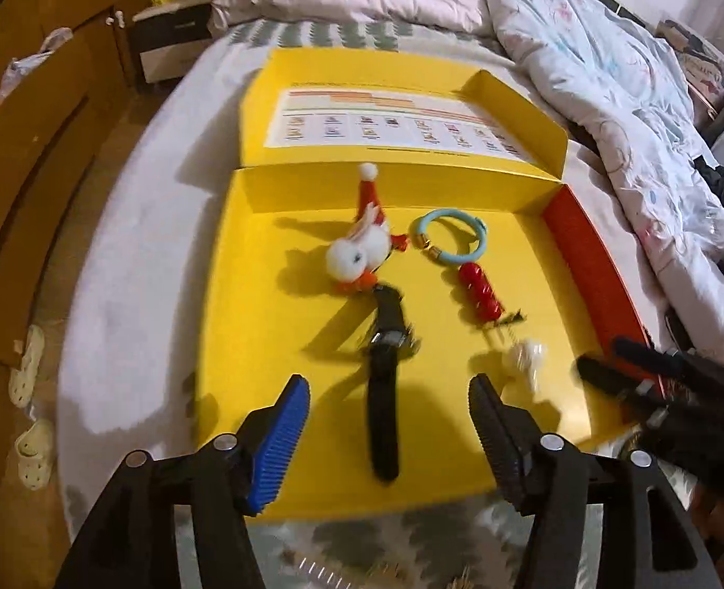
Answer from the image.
**Question:** Distance of the surface at (355,340) from the lens (centimeters)?
**Answer:** 23.3 centimetres

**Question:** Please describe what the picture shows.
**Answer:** The picture shows an open yellow box on a bed, holding a black wristwatch, a small plush figure with a red hat, a light blue band and other small items, with black gripper fingers in the foreground.

**Question:** Where along the depth axis is the black watch at pixel (386,376), counting from the camera (centimeters)?
**Answer:** 19.4 centimetres

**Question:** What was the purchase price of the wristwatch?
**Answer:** The price of the wristwatch cannot be determined from the photo.

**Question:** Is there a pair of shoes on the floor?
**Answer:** Yes, on the left side.

